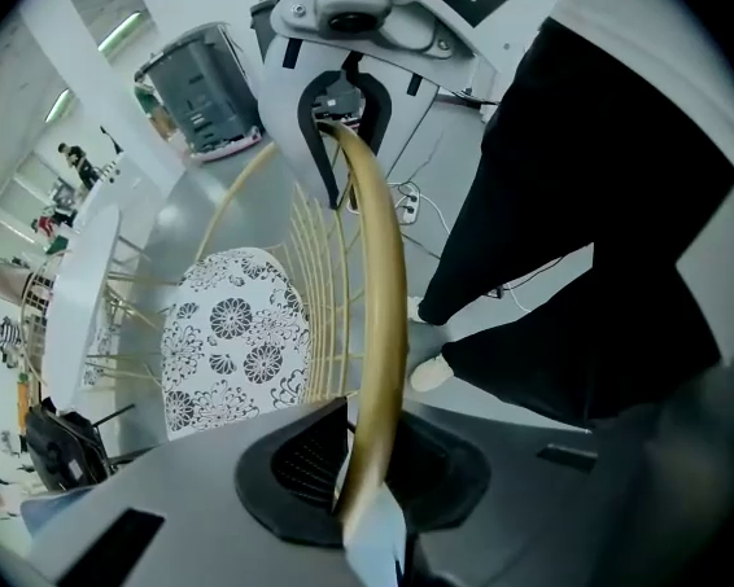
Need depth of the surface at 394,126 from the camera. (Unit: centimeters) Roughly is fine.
10 centimeters

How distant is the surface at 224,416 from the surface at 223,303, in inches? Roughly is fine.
9 inches

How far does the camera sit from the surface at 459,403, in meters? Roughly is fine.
0.75 meters

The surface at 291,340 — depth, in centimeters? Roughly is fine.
32 centimeters

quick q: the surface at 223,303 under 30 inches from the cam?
yes

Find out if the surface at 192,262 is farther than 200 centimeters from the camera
no

